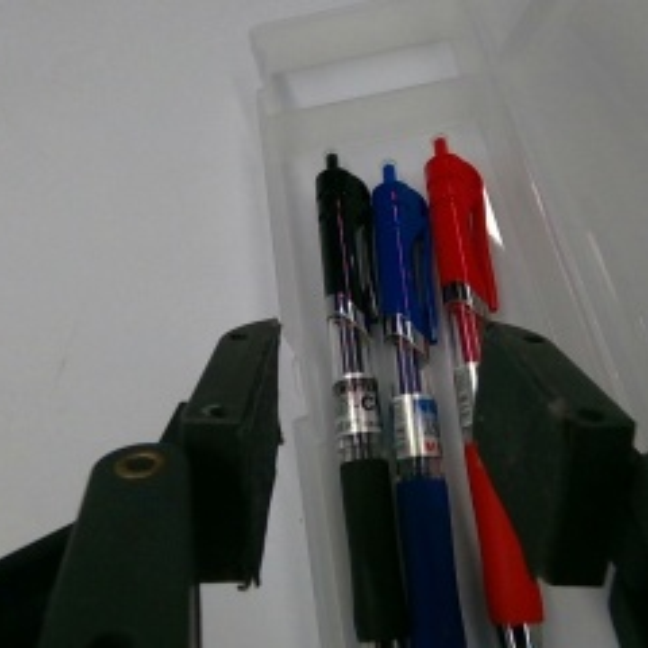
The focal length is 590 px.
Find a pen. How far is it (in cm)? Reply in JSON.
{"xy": [403, 244], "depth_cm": 16.4}
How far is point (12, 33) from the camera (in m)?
0.246
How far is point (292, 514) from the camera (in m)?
0.147
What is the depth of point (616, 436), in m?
0.068
